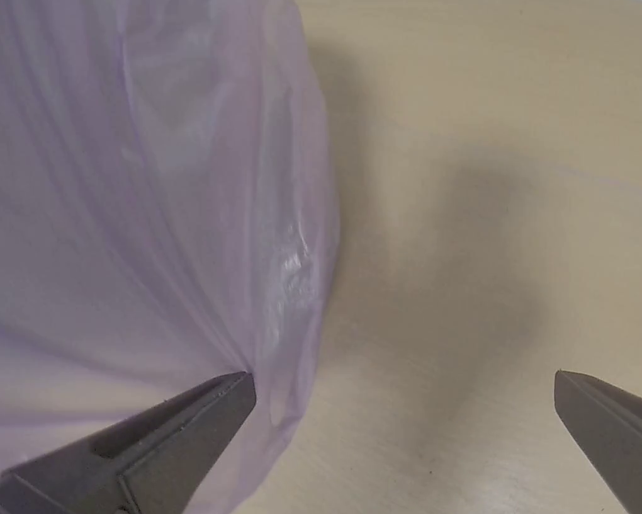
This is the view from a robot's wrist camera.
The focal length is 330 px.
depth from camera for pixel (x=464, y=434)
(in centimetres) 15.1 cm.
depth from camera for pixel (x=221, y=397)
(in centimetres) 8.4 cm.
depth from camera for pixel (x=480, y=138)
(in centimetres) 19.9 cm.
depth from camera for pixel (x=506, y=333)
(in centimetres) 15.8 cm.
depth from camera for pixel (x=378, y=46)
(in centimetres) 26.8 cm.
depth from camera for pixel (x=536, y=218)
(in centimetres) 16.8 cm.
